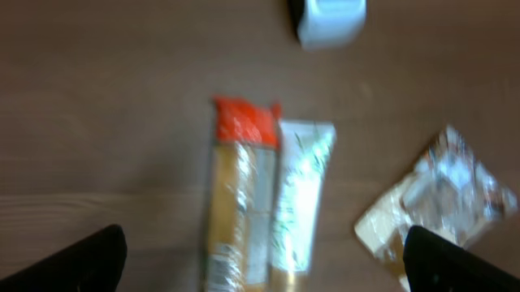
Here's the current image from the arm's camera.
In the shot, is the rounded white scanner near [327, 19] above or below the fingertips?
The rounded white scanner near [327, 19] appears above the fingertips in the shot.
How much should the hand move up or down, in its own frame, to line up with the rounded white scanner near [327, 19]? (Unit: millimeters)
The up/down move of the end effector in its own frame that lines it up with the rounded white scanner near [327, 19] is 70 millimeters up.
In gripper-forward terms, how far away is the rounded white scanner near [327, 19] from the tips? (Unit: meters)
The along-axis distance from the fingertips to the rounded white scanner near [327, 19] works out to 0.324 meters.
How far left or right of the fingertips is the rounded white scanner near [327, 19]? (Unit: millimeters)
Laterally, the rounded white scanner near [327, 19] lies away from the gripper tips by 90 millimeters to the right.
